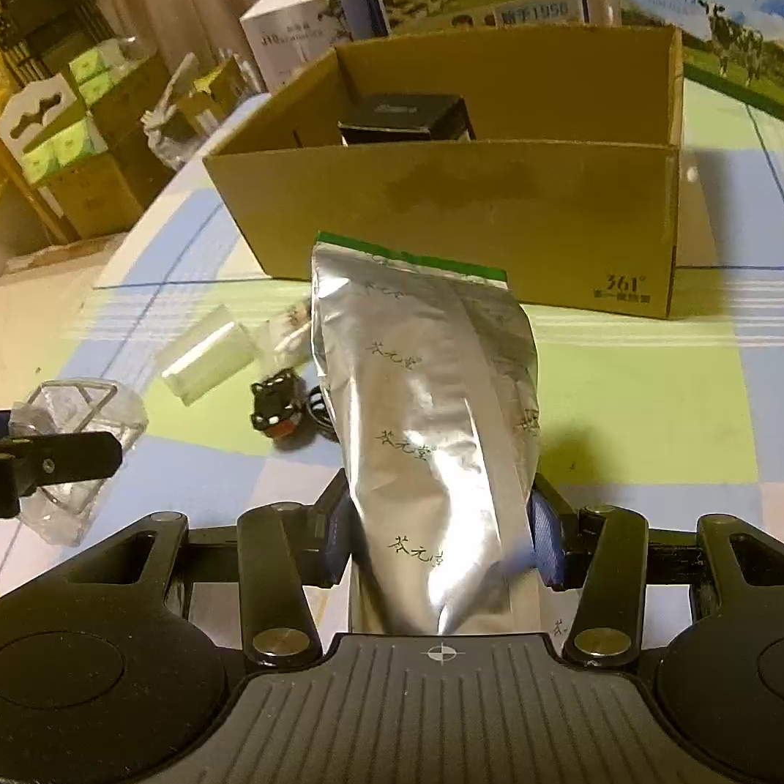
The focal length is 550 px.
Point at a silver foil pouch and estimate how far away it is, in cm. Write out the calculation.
Position in the image: (424, 350)
Edge pixels: (339, 436), (537, 428)
Apparent size = sqrt((537 - 339)^2 + (436 - 428)^2) = 198 px
Physical size ≈ 4.9 cm
Distance = focal length * physical size / apparent size = 550 * 4.9 / 198 = 13.6 cm
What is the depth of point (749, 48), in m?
0.45
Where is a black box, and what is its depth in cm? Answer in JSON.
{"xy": [378, 118], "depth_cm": 33.7}
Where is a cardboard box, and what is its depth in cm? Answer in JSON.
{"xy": [761, 3], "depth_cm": 39.4}
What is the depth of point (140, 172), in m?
1.16
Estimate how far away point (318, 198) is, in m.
0.36
